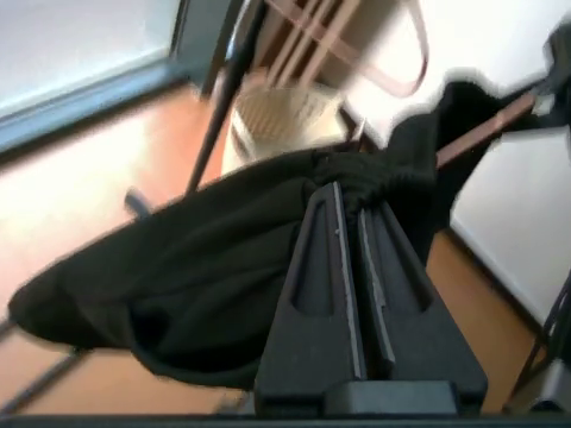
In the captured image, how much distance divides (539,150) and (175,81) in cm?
128.5

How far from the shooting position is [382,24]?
1.40 m

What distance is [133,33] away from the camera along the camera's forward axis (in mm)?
1248

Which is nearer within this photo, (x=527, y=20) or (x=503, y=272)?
(x=527, y=20)

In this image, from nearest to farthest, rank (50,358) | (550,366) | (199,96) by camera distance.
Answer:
(550,366)
(50,358)
(199,96)

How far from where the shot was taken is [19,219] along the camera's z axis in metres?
1.07

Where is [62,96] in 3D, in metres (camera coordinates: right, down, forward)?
(-0.646, -0.342, 1.175)

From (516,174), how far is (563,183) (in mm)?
153

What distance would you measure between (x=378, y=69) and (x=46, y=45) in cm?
111.0

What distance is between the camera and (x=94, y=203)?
3.825 ft

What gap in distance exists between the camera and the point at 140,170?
1258mm

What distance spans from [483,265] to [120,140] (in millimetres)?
1476

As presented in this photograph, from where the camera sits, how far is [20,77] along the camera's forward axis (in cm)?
107.2

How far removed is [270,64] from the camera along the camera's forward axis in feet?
4.73

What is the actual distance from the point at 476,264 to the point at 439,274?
0.623ft

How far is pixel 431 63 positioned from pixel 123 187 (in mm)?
1141

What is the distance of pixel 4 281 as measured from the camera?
101.7cm

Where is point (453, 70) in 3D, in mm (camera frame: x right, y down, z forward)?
(602, -514, 1328)

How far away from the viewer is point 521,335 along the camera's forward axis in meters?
1.59

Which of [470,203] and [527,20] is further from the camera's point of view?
[470,203]

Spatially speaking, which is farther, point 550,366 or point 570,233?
point 570,233

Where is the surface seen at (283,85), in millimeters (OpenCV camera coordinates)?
(-3, -445, 1332)

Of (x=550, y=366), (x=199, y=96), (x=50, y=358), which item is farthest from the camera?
(x=199, y=96)
